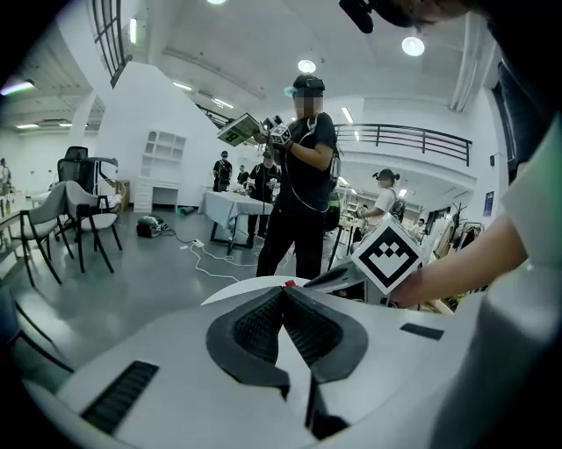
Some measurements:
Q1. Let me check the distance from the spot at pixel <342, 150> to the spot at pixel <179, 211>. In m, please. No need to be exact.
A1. 5.0 m.

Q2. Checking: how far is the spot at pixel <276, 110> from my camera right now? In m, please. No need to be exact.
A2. 6.4 m.

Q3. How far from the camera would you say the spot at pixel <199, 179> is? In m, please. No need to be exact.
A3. 3.6 m.

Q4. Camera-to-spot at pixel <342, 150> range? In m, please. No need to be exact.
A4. 3.7 m.

